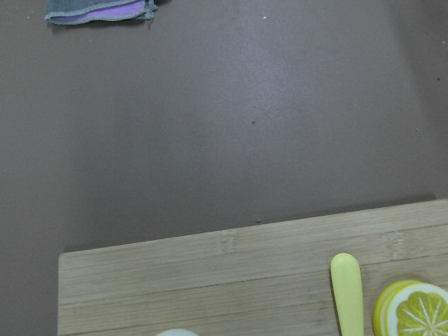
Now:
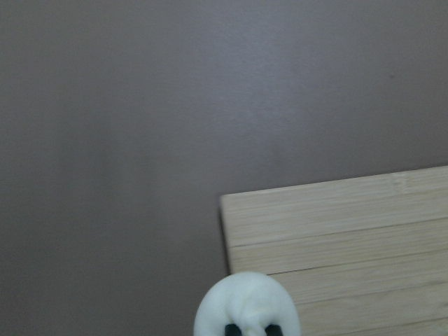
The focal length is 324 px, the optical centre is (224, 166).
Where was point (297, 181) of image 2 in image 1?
[142, 235]
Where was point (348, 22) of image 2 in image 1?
[217, 66]
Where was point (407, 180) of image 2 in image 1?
[234, 238]
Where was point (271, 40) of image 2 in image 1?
[139, 89]
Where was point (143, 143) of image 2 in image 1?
[8, 198]
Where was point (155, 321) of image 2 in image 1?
out of view
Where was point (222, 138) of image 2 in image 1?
[79, 193]
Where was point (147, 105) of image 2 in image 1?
[16, 160]
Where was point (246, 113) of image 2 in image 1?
[104, 166]
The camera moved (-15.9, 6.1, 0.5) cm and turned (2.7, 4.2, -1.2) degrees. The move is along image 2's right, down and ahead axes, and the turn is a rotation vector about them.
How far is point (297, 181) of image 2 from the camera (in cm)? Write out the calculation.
In image 1: (142, 235)
Lens distortion: small
With the camera's turn undone = (142, 235) rotated by (-2.7, -4.2, 1.2) degrees = (113, 251)
Disparity in x = 113 - 297 = -184 px
Pixels from centre = 113 - 224 = -111 px
Depth = (focal length * move right - pixels from centre * move ahead) / disparity = (324 * (-15.9) - (-111) * 0.5) / (-184) = (-5151.6 - (-55.5)) / (-184) = -5096.1 / (-184) = 27.7 cm
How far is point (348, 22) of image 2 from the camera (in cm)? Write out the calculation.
In image 1: (217, 66)
Lens distortion: small
With the camera's turn undone = (217, 66) rotated by (-2.7, -4.2, 1.2) degrees = (195, 82)
Disparity in x = 195 - 348 = -153 px
Pixels from centre = 195 - 224 = -29 px
Depth = (focal length * move right - pixels from centre * move ahead) / disparity = (324 * (-15.9) - (-29) * 0.5) / (-153) = (-5151.6 - (-14.5)) / (-153) = -5137.1 / (-153) = 33.6 cm
